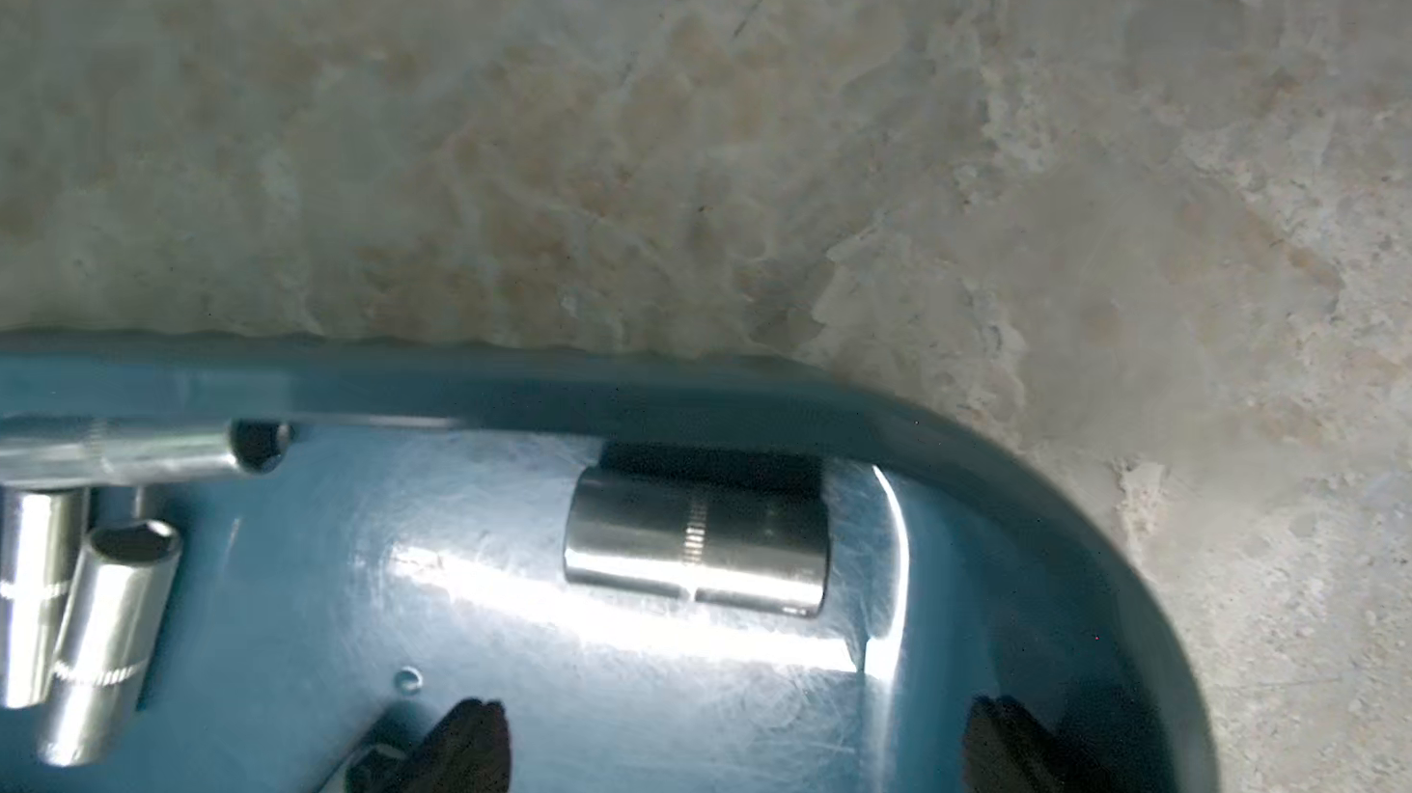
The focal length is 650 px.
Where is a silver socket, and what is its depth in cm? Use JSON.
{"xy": [126, 558], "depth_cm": 12.6}
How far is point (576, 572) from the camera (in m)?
0.118
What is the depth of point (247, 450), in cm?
12.0
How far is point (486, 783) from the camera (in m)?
0.093
